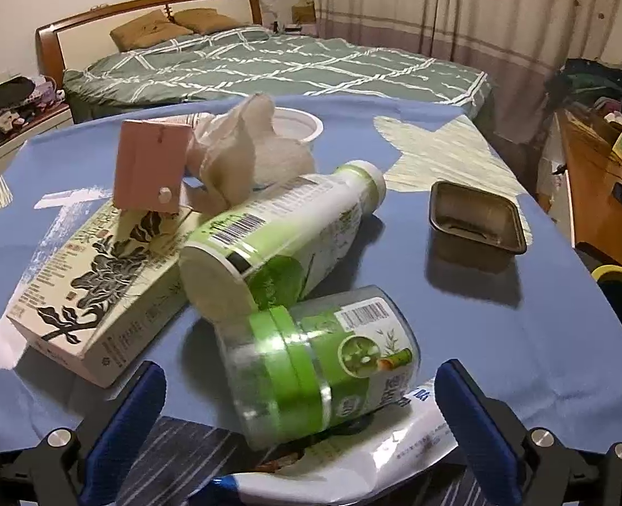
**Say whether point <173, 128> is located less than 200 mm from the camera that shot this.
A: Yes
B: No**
A

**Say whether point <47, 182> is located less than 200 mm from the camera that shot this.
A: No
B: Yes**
A

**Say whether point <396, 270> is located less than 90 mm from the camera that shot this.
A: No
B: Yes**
A

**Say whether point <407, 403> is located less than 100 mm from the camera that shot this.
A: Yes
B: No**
B

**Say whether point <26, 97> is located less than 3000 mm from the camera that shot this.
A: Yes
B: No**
A

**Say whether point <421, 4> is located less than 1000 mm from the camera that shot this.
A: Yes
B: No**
B

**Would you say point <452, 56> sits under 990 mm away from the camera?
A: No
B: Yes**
A

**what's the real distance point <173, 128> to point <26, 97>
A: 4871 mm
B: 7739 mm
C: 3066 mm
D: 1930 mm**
D

